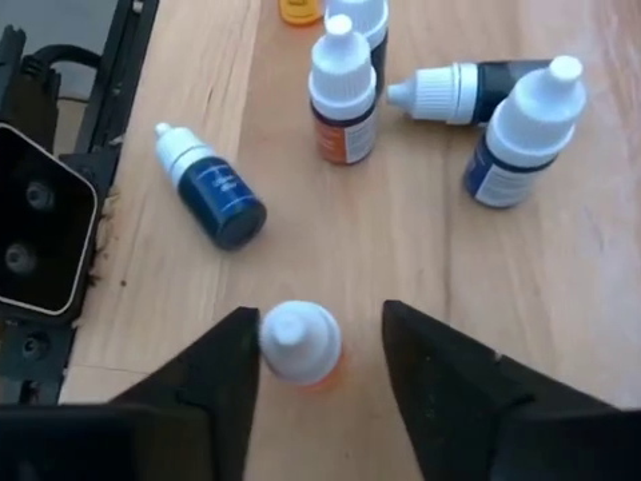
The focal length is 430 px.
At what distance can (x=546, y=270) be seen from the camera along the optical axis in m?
0.124

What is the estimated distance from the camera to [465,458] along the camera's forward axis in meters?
0.071

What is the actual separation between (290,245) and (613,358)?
89mm

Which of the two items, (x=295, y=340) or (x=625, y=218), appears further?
(x=625, y=218)

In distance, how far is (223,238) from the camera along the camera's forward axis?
12.5 centimetres

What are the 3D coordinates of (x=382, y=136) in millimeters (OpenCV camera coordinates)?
(20, -34, 143)

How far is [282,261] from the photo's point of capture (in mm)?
131

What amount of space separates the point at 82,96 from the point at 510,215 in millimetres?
158

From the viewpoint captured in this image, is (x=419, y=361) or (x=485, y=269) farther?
(x=485, y=269)

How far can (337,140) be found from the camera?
0.417 feet

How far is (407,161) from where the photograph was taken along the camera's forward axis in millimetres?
139

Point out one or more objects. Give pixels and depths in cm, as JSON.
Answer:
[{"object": "red food coloring bottle", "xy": [299, 342], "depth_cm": 8.8}, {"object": "table", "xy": [600, 307], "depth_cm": 11.9}]

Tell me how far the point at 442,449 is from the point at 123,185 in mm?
126

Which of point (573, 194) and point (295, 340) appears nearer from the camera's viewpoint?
point (295, 340)

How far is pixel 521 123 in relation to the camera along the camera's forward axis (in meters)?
0.100

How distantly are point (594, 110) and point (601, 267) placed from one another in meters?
0.051

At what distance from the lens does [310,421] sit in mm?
115

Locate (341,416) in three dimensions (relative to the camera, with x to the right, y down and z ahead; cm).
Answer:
(0.5, 4.6, 11.5)
